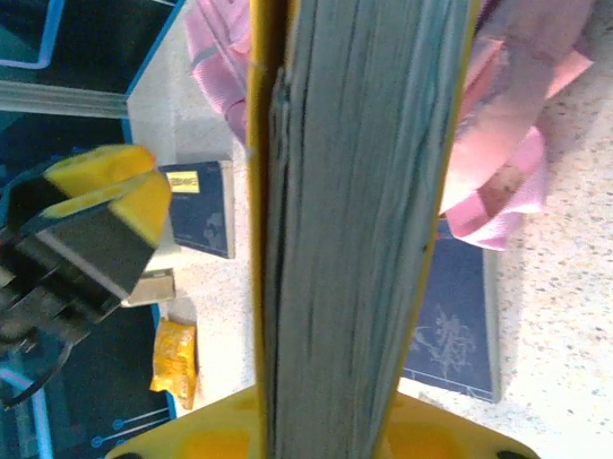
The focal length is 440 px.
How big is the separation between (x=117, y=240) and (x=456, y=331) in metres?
0.23

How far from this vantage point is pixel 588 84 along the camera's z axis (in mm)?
249

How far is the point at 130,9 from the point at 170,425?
78.0 cm

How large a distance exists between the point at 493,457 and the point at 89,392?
2.935 ft

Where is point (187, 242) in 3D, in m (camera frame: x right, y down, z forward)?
(-0.184, 0.020, 0.685)

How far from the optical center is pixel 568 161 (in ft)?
0.85

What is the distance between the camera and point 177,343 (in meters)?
0.70

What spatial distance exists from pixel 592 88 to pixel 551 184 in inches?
2.25

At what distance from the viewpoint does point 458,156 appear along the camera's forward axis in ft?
0.77

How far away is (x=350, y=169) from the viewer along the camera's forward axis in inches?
2.00

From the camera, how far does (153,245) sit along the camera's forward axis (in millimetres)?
241

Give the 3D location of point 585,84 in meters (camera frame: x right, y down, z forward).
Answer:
(0.159, -0.083, 0.250)

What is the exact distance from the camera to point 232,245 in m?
0.59

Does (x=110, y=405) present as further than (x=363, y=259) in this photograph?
Yes

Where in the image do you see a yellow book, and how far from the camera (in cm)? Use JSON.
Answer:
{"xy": [365, 190], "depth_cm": 5.1}

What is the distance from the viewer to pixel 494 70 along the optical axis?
22.1 centimetres

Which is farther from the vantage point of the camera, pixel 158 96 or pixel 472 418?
pixel 158 96

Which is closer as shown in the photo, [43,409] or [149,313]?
[43,409]
